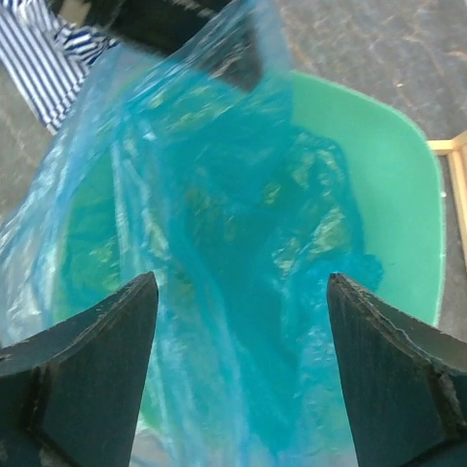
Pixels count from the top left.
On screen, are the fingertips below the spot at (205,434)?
no
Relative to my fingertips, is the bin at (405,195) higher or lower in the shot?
higher
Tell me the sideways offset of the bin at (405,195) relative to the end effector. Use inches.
right: 4.4 in
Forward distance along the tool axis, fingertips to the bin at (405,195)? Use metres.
0.122 m
